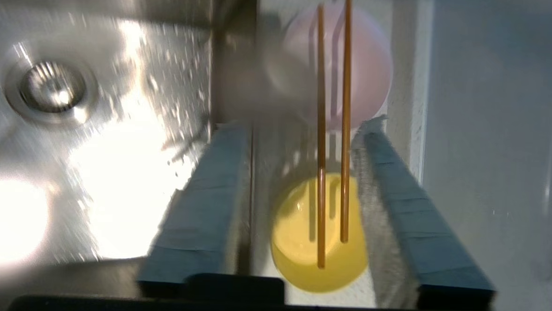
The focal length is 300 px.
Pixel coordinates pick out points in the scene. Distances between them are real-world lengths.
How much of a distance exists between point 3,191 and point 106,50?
254 millimetres

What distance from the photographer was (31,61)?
0.424m

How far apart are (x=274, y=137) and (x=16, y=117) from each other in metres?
0.390

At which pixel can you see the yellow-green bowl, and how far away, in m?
(296,257), 0.323 m

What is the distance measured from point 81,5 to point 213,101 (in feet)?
0.734

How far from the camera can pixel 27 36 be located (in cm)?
41.4

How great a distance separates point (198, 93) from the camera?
491 millimetres

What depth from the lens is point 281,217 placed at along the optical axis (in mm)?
323

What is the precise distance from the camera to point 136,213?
47.5 cm

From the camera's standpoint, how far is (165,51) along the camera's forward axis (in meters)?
0.473

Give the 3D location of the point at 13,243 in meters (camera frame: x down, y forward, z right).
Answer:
(0.129, 0.435, -0.386)

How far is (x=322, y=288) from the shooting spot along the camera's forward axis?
1.069 feet

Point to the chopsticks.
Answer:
(345,122)

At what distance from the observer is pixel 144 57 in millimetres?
466

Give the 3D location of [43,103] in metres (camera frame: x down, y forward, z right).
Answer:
(-0.077, 0.436, -0.344)

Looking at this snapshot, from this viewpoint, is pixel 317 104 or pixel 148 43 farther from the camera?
pixel 148 43

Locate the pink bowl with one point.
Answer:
(368, 75)

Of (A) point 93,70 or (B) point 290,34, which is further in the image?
(A) point 93,70

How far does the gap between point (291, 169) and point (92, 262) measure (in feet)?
1.177

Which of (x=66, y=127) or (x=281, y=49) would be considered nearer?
(x=281, y=49)
